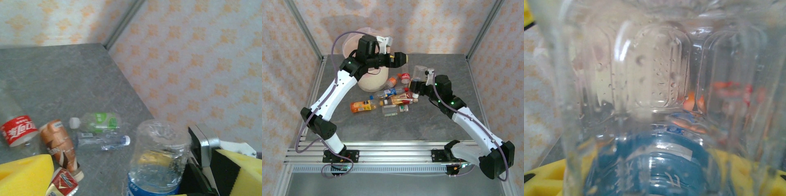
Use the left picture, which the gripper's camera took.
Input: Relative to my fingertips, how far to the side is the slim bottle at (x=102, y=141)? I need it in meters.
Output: Best guess: 0.082 meters to the left.
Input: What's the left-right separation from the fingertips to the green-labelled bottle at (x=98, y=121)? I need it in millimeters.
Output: Looks like 99 millimeters to the left.
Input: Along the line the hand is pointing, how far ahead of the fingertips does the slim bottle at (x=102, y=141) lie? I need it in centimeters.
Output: Still 29.1 centimeters.
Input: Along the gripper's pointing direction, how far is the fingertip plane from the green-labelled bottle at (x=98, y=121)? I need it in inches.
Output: That'd be 13.1 inches.
